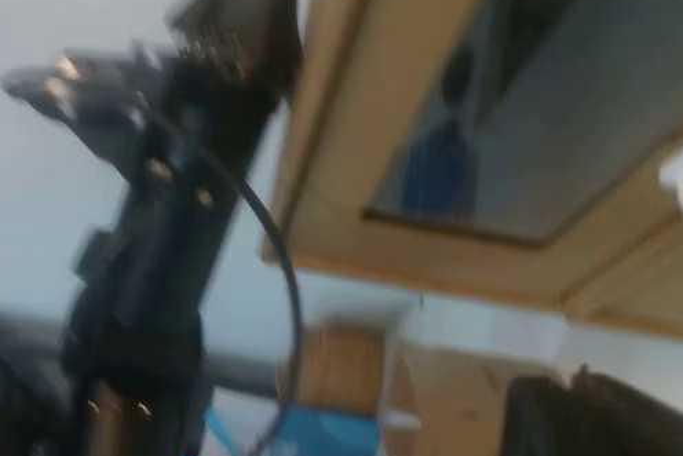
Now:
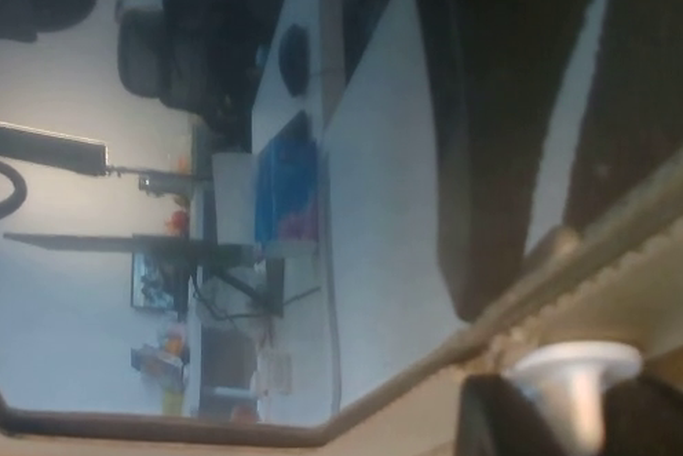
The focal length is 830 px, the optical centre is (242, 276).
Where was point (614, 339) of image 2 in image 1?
out of view
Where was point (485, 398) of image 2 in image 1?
on the gripper
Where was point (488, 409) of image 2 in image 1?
on the gripper
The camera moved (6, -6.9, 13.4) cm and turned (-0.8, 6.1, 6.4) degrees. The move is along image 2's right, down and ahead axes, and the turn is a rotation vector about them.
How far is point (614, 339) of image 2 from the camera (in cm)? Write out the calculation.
In image 1: out of view, so can't triangulate
Depth by eye ≈ 11.6 cm
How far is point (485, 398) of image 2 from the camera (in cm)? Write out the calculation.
In image 1: it moves with the camera, so can't triangulate
Depth by eye ≈ 11.1 cm
